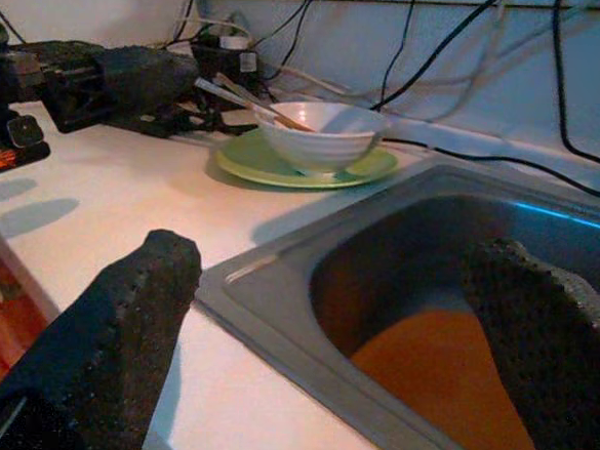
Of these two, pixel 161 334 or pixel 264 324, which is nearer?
pixel 161 334

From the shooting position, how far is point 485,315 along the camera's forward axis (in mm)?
93

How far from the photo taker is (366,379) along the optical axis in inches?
8.97

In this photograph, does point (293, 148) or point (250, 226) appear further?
point (293, 148)

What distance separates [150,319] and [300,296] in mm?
222

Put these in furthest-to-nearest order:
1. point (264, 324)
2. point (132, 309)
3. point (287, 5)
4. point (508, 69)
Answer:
point (287, 5) → point (508, 69) → point (264, 324) → point (132, 309)

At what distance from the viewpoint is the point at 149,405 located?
0.076 m

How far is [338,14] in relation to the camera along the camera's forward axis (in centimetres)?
63.8

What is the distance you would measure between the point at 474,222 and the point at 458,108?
18.0cm

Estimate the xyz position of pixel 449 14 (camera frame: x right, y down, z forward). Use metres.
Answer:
(0.191, -0.269, 0.515)

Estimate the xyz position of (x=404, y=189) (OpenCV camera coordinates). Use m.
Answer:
(0.122, -0.042, 0.479)

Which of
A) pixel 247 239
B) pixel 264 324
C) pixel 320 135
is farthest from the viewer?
pixel 320 135

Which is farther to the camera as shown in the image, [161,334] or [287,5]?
[287,5]

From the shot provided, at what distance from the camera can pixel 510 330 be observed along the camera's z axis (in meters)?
0.084

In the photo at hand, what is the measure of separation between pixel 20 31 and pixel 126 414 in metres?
0.835

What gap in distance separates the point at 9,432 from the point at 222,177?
0.437m

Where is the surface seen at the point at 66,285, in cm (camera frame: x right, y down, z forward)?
(-16.7, 4.3, 29.7)

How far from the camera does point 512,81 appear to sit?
501 mm

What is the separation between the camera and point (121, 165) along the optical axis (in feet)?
1.653

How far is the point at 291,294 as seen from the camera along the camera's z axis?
0.962 feet

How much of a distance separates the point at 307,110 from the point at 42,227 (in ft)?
1.083

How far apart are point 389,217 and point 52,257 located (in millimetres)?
306

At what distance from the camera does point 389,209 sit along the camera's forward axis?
0.435 meters
